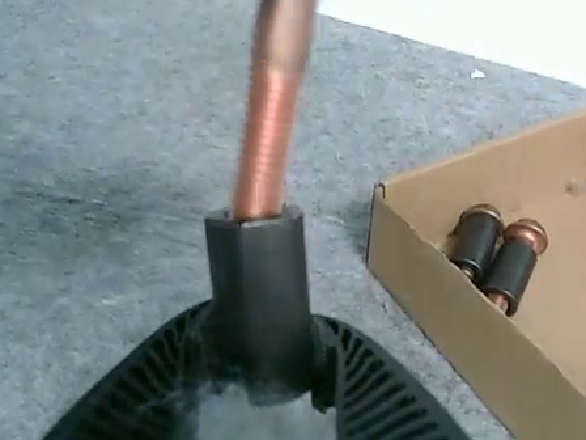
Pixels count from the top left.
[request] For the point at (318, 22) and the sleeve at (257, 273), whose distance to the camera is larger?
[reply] point at (318, 22)
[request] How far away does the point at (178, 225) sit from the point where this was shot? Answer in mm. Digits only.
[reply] 305
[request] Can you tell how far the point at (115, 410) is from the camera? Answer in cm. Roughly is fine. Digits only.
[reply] 9
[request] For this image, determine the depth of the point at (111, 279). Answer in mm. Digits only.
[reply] 275
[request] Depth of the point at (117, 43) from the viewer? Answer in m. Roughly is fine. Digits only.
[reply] 0.47
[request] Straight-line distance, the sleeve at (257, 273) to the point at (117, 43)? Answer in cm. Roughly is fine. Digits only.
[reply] 41
